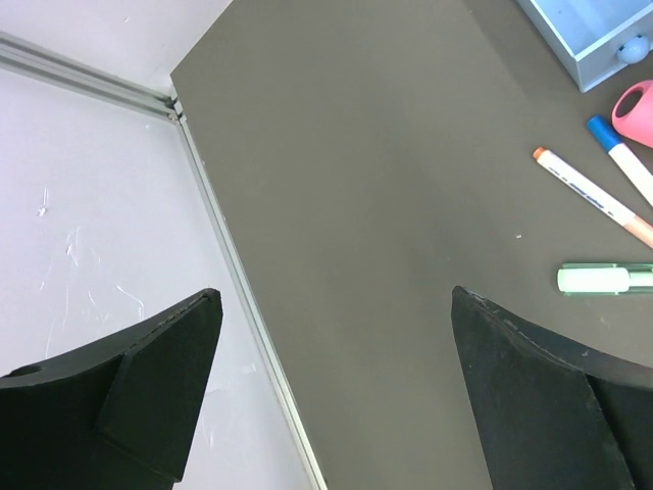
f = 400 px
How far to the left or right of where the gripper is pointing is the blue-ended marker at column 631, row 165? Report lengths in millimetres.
Right: 235 mm.
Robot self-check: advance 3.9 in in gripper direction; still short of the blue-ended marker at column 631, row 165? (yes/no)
Yes.
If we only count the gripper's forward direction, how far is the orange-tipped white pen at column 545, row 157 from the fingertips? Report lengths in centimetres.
~20.1 cm.
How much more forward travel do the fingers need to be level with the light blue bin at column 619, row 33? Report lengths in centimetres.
~19.9 cm.
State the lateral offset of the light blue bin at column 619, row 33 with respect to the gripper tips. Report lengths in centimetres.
Right: 19.0 cm.
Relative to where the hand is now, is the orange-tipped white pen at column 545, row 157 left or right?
Right.
